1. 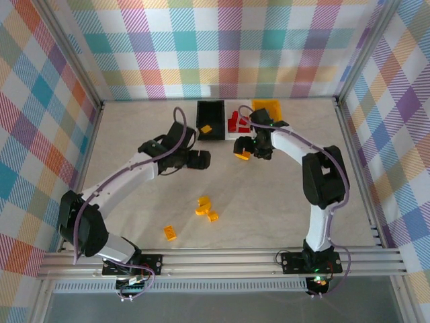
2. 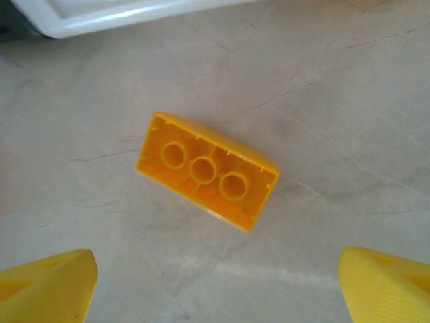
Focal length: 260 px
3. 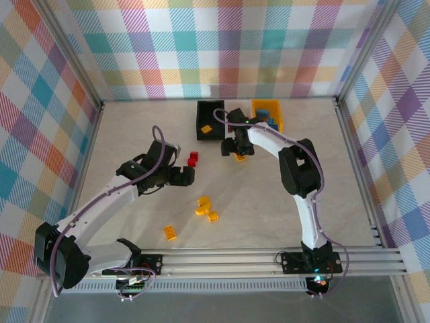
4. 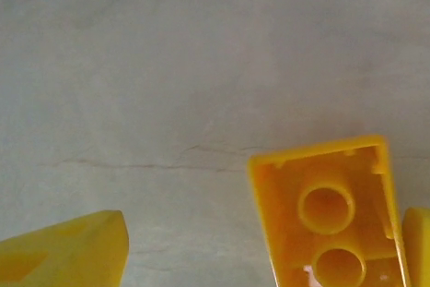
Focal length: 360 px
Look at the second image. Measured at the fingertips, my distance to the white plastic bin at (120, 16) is 10.5 cm.
